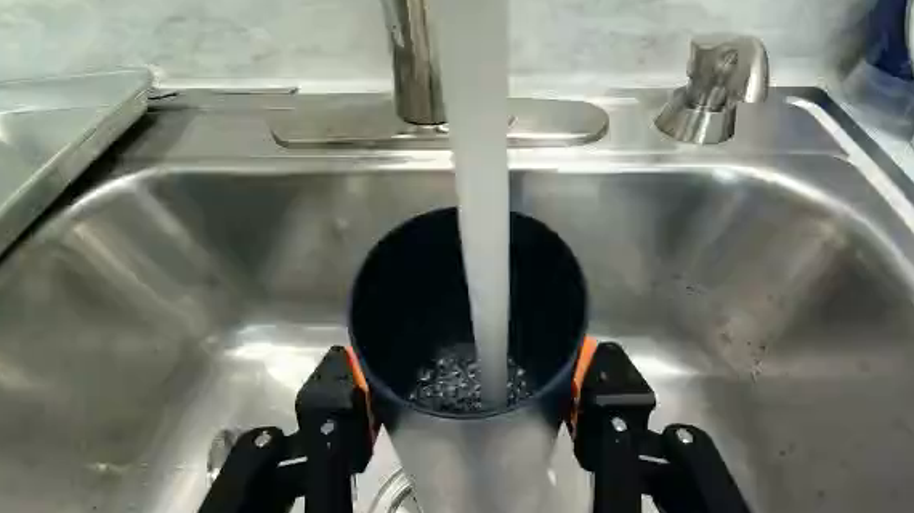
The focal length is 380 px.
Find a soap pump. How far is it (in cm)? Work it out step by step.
Location: (712, 93)
Endpoints: (693, 143), (744, 36)
Apparent size = √((744 − 693)² + (143 − 36)²) = 119 px
Physical size ≈ 7.6 cm
Depth = focal length × physical size / apparent size = 380 × 7.6 / 119 = 24.3 cm
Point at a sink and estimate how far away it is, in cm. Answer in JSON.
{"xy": [71, 390], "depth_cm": 26.2}
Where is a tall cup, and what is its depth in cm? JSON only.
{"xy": [459, 476], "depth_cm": 11.6}
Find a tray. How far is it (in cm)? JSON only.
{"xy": [39, 132], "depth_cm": 34.0}
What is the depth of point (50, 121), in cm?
35.0
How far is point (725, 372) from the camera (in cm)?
33.3
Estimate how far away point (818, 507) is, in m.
0.23
